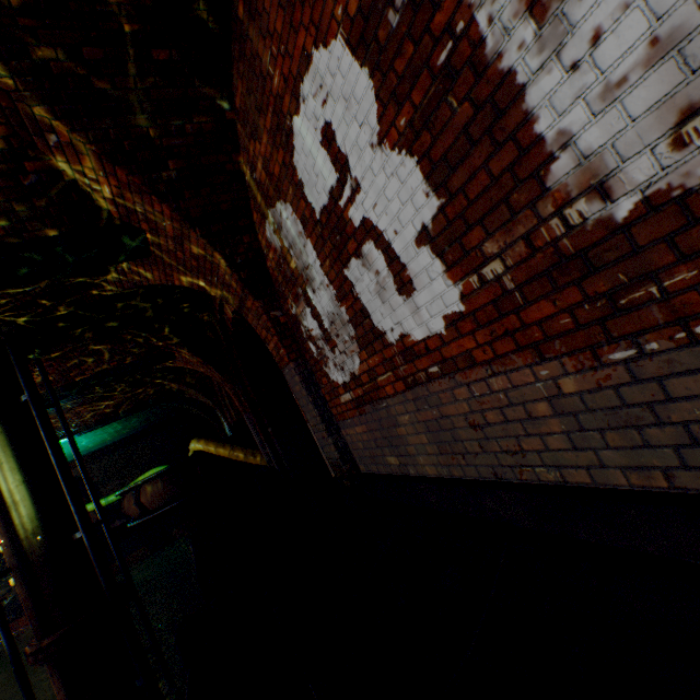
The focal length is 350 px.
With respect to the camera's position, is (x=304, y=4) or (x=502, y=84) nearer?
(x=502, y=84)

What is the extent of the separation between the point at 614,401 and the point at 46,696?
23.7 meters

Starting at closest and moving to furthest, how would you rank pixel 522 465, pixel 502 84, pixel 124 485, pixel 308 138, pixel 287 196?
pixel 502 84
pixel 522 465
pixel 308 138
pixel 287 196
pixel 124 485

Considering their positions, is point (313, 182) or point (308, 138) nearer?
point (308, 138)

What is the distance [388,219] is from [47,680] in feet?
76.4

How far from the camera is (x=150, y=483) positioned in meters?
10.9

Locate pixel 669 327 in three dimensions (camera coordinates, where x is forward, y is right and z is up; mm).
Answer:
(1223, 1118, 78)

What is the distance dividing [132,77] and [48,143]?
0.91 meters

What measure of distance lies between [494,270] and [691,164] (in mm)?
755

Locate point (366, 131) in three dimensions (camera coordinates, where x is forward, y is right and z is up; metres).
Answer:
(2.07, 0.10, 1.29)

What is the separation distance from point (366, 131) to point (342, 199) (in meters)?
0.51

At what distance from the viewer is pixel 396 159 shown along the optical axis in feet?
6.44

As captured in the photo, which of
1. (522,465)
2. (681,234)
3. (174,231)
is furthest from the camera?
(174,231)

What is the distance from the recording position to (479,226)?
66.5 inches

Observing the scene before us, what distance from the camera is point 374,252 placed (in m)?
2.43

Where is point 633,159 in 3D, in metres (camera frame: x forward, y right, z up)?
(1.14, 0.92, 0.62)

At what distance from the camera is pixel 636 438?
1.45m

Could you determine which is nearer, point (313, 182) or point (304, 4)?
point (304, 4)

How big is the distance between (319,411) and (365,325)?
1.70 meters

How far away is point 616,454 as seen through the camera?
1547 mm

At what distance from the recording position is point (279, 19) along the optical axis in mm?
2352

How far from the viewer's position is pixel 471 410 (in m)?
2.21

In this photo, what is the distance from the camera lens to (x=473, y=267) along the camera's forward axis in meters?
1.81
